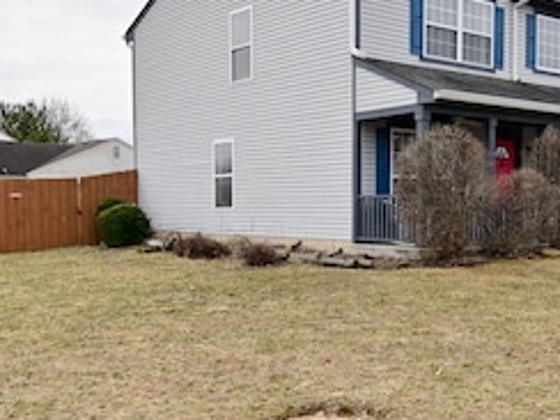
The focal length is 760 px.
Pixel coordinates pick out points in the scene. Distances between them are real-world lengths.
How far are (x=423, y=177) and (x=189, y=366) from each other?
22.4 ft

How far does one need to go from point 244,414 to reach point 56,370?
2219 mm

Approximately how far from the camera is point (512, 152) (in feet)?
58.5

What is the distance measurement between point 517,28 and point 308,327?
41.4 feet

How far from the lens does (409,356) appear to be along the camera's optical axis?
264 inches

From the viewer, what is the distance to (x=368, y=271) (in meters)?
12.4

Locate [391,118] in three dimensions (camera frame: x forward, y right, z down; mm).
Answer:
(15275, 2274, -1835)

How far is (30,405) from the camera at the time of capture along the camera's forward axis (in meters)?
5.65

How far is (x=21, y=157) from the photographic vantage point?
135 ft

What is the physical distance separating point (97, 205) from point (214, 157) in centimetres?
438

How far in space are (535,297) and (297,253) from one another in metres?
6.33

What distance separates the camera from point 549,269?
12.0 m

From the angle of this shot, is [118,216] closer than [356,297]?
No

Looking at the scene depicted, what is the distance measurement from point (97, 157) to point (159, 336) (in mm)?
32185

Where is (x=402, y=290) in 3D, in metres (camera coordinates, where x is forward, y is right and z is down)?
(10.14, 1.68, 1.10)

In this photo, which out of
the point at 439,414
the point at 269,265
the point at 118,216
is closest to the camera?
the point at 439,414

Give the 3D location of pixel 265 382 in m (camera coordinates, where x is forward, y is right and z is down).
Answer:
(6.06, -0.11, 1.39)

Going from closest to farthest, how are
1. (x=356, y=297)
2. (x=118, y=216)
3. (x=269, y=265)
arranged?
(x=356, y=297) → (x=269, y=265) → (x=118, y=216)

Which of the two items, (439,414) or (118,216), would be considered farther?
(118,216)

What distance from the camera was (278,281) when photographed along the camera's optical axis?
38.6 ft

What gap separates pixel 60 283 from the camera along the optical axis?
1294cm

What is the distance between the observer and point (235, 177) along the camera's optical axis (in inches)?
737

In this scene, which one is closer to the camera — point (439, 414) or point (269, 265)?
point (439, 414)
